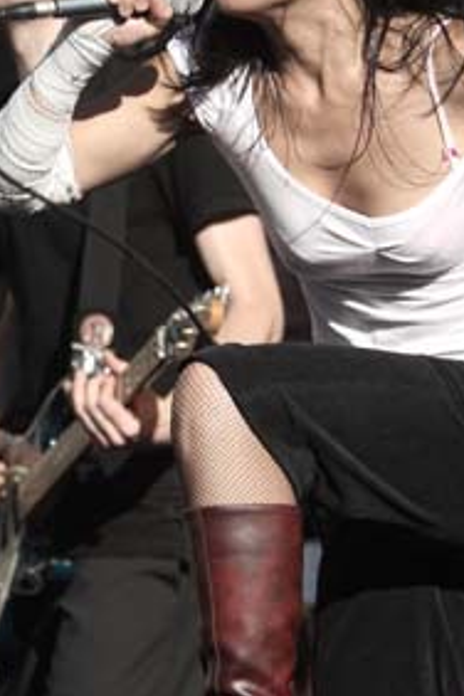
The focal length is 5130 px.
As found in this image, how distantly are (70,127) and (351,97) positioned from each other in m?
0.48

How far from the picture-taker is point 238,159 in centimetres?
633

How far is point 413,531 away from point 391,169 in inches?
17.5

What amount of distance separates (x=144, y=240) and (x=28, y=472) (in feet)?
1.35

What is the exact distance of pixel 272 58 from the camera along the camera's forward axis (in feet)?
21.0

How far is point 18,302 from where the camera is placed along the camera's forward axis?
27.1 ft

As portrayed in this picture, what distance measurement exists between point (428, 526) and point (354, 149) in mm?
491

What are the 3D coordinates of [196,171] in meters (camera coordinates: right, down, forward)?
(-0.05, -0.27, 7.87)

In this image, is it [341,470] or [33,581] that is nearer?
[341,470]

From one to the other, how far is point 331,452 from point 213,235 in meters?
1.86

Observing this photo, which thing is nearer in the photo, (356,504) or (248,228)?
(356,504)

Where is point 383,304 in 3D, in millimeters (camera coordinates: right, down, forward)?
(186, -53, 6296)

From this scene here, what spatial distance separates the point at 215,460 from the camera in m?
5.98

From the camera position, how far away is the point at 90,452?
7861 millimetres

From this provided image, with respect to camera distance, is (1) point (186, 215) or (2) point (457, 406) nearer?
(2) point (457, 406)

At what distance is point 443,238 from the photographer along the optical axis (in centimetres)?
612

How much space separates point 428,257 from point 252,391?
317mm

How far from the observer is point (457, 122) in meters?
6.22

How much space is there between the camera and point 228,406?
5.96m

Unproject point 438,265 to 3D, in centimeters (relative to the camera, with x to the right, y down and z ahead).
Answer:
(25, -10, 617)

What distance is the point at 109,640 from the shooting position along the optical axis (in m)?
7.69
